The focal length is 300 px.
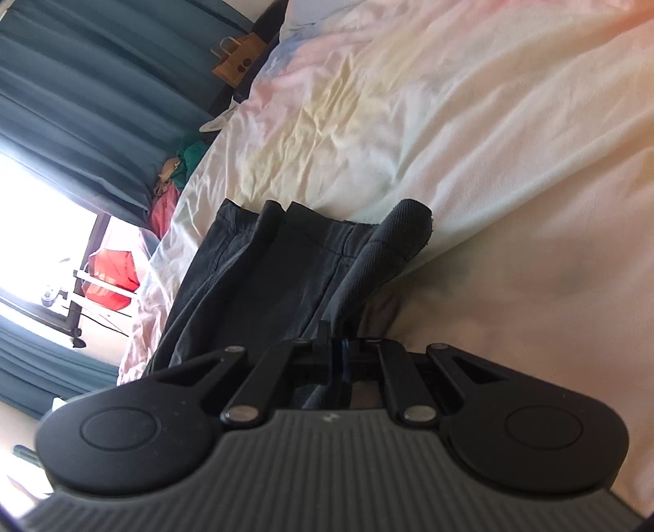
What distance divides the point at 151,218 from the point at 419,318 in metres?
1.537

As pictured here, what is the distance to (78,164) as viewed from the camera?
1.164 m

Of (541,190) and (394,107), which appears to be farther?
(394,107)

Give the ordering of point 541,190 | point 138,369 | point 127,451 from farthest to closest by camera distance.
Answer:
point 138,369, point 541,190, point 127,451

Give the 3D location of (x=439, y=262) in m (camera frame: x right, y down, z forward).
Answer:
(0.064, 0.004, 0.177)

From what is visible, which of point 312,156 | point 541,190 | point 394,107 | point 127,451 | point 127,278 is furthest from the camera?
point 127,278

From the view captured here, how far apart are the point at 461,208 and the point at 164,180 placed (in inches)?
63.41

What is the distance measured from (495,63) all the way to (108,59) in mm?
2065

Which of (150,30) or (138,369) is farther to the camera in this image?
(150,30)

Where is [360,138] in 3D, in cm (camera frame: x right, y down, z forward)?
(2.8, -12.1, 29.7)

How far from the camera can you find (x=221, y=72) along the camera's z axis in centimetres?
137.4

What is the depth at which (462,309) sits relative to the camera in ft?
0.503

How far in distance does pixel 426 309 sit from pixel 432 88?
19.2cm

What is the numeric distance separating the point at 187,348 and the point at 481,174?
32.1 centimetres

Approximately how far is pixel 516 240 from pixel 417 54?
0.809 feet

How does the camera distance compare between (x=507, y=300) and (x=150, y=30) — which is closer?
(x=507, y=300)

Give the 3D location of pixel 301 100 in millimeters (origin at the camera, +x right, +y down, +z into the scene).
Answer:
(-54, -263, 468)

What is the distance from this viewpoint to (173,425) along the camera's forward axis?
48 mm

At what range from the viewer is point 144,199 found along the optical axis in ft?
4.492

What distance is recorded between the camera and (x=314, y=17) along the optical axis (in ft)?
2.078

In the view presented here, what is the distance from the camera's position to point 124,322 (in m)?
1.153

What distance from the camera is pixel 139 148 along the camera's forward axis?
140.4cm

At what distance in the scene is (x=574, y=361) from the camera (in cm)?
9.8
